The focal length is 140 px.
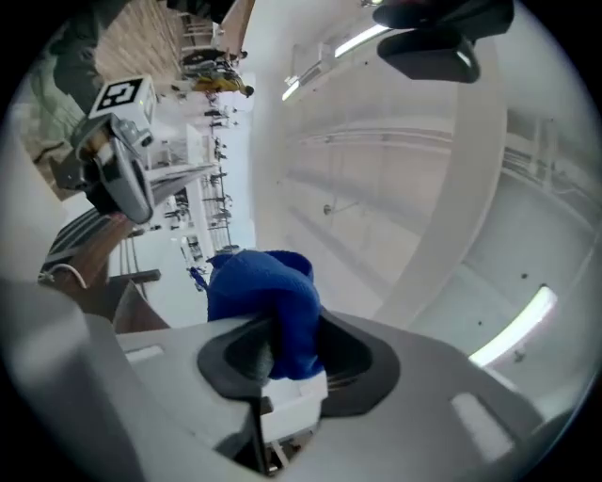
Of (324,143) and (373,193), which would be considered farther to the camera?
(324,143)

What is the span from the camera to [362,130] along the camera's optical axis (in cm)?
208.6

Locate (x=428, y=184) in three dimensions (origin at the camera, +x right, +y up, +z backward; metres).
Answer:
(1.746, 0.766, -1.495)

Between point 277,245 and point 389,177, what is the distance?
5.399 metres

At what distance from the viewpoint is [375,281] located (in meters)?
2.678

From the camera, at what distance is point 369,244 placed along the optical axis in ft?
8.866

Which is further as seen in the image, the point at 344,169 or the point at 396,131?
the point at 344,169

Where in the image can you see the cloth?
(267, 306)

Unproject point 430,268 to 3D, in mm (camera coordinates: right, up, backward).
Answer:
(640, -139, -556)

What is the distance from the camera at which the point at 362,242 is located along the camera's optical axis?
2838mm

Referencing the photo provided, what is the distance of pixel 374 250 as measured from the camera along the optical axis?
2595 millimetres

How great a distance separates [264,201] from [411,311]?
5.971 metres

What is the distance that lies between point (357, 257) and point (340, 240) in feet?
2.058

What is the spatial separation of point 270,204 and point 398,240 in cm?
500.3

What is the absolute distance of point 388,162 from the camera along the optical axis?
1.936 metres

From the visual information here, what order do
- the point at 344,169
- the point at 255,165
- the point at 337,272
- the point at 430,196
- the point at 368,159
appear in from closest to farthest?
1. the point at 430,196
2. the point at 368,159
3. the point at 344,169
4. the point at 337,272
5. the point at 255,165

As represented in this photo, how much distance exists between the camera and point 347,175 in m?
2.809

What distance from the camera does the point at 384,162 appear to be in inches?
79.07
